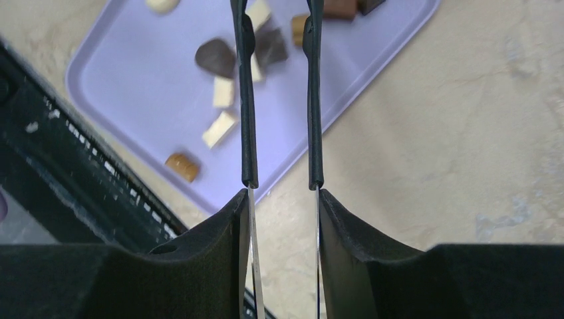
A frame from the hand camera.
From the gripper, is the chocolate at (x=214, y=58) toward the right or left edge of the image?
left

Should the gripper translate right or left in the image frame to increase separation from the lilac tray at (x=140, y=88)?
right

